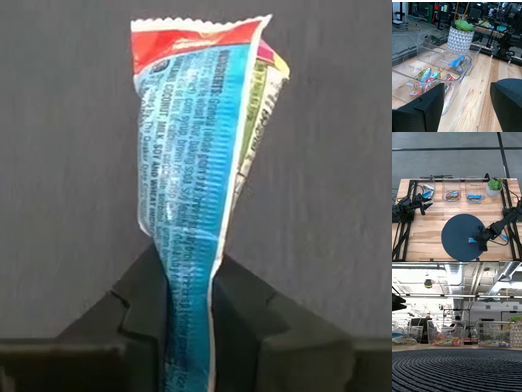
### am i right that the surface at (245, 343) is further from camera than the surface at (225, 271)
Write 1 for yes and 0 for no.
0

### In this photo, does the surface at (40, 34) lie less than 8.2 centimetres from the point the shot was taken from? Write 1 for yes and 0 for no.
0

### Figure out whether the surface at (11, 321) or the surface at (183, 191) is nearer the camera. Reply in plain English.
The surface at (183, 191) is nearer.

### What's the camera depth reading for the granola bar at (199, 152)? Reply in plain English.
It's roughly 8.4 centimetres from the lens.

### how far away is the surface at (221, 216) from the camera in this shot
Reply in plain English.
8.4 centimetres or so.

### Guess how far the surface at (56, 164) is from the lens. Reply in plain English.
15.7 centimetres, roughly.

